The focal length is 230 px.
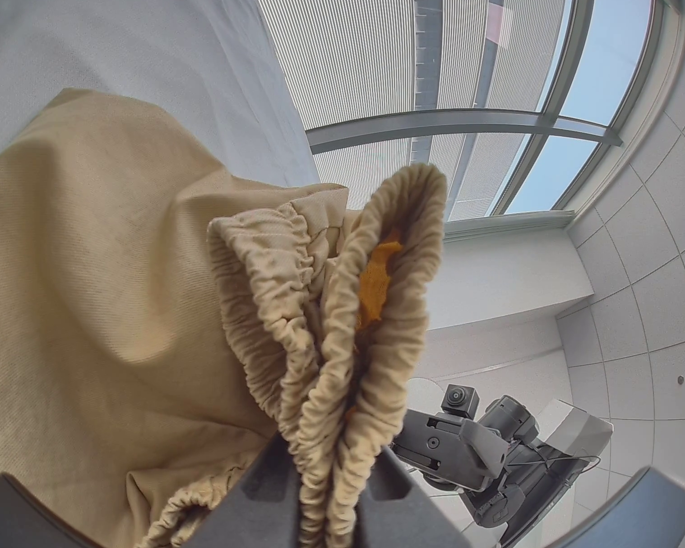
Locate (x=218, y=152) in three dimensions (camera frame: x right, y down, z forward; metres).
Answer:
(-0.148, -0.152, 0.246)

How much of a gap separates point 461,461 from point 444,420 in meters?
0.040

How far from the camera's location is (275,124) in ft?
1.794

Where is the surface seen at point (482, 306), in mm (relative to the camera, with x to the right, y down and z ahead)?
(1226, 268, 1881)

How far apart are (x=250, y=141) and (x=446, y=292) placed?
77.19 inches

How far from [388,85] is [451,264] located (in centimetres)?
149.7

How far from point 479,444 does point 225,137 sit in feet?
1.330

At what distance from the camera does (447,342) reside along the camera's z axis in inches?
96.09

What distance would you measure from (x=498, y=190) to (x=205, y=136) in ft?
7.668

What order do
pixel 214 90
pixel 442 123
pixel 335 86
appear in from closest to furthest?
pixel 214 90 → pixel 335 86 → pixel 442 123

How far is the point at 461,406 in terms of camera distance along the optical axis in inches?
7.53

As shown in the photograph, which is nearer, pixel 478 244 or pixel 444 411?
pixel 444 411

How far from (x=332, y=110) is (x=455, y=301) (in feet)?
5.603

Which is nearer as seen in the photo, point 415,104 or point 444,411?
point 444,411

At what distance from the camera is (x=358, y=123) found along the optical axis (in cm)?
123.9

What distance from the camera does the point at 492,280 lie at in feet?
6.331

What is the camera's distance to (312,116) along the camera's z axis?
1.186 m

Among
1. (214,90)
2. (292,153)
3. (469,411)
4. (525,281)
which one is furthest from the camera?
(525,281)

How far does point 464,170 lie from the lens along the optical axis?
1.592 metres

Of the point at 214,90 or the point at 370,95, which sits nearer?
the point at 214,90

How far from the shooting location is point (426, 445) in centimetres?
17.0

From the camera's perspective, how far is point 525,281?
1885mm

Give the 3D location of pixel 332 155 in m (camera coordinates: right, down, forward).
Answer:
(-0.050, -0.729, 1.355)
